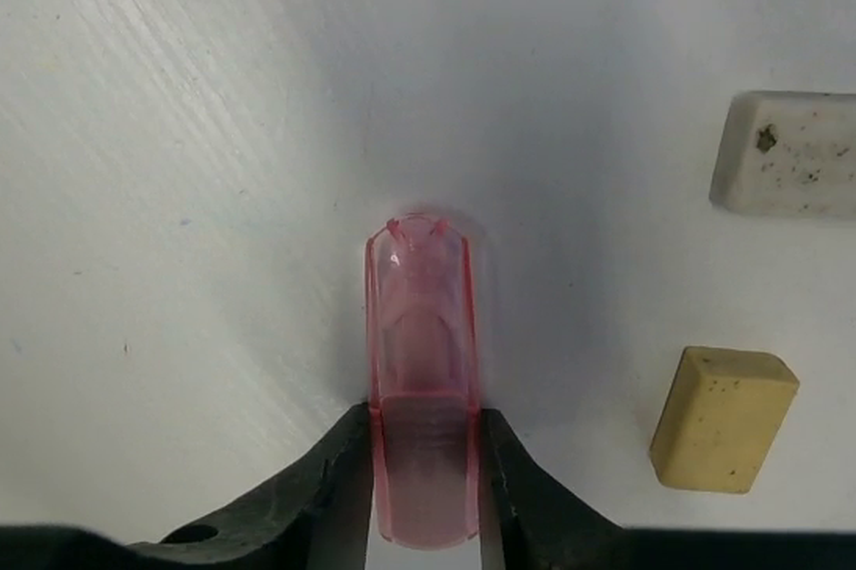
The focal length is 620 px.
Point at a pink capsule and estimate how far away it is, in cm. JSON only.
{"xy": [423, 348], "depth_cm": 12.8}
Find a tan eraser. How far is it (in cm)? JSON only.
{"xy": [723, 417], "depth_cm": 13.4}
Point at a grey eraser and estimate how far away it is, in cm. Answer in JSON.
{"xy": [828, 155], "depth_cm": 10.6}
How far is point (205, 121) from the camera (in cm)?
11.4
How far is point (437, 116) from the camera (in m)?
0.11
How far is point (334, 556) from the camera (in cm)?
9.3
